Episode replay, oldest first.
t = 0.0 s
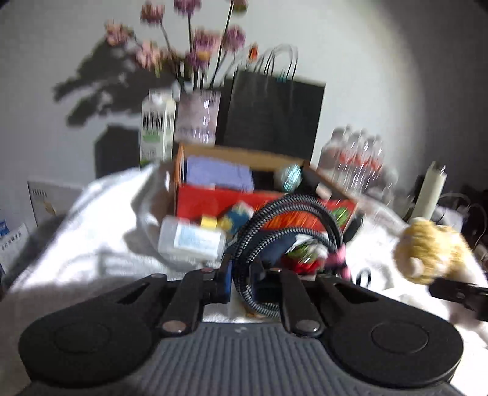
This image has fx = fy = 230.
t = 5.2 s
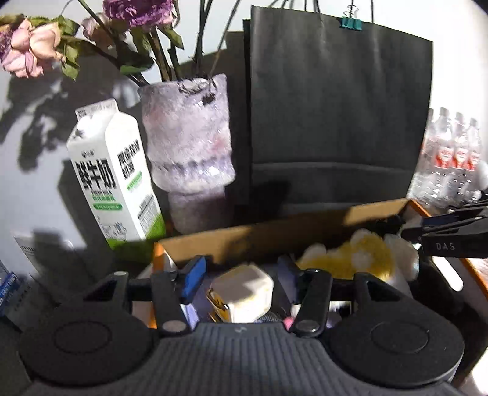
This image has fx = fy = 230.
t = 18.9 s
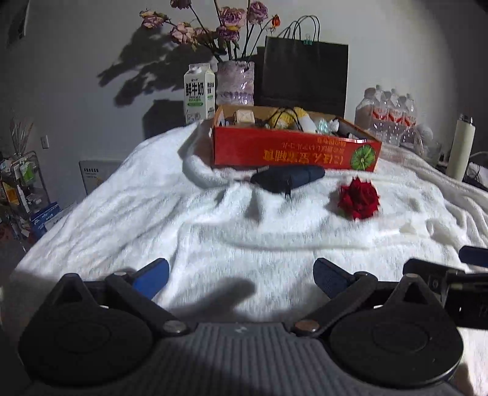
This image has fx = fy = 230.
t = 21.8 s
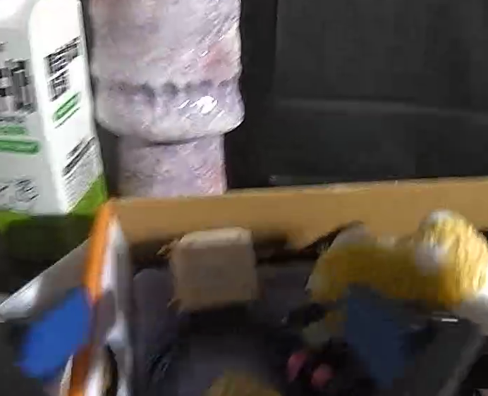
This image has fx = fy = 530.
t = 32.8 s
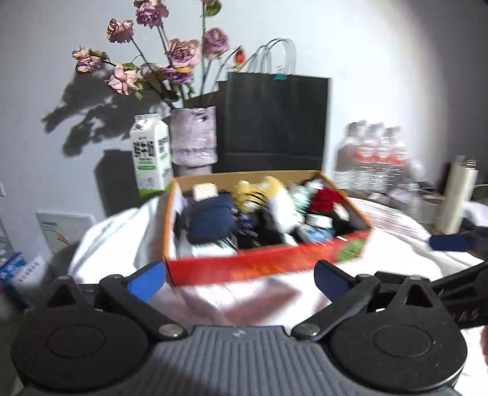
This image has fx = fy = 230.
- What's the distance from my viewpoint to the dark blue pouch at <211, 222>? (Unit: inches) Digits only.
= 13.1
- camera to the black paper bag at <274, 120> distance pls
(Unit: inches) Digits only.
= 20.9
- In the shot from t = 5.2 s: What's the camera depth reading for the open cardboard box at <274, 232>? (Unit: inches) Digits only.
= 8.7
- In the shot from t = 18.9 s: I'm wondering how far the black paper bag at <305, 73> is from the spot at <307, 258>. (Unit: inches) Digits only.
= 22.2
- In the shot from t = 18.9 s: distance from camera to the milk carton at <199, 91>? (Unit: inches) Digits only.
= 23.0
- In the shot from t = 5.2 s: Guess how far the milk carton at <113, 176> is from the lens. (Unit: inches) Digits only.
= 9.0
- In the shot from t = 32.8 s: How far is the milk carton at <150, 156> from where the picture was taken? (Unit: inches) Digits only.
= 20.1
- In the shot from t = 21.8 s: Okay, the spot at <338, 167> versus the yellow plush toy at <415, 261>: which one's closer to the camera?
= yellow plush toy at <415, 261>
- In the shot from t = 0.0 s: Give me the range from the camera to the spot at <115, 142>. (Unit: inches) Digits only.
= 27.9
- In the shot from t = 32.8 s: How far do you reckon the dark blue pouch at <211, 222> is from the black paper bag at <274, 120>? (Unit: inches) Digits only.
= 12.5
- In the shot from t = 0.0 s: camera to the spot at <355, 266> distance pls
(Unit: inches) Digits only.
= 12.7
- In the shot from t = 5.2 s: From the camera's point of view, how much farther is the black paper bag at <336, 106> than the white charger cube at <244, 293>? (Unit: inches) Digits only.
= 3.8
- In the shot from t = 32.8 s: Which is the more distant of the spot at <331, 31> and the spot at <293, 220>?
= spot at <331, 31>
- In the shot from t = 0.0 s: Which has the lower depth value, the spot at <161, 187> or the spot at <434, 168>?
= spot at <161, 187>
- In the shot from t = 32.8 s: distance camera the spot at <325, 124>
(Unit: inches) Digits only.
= 20.0
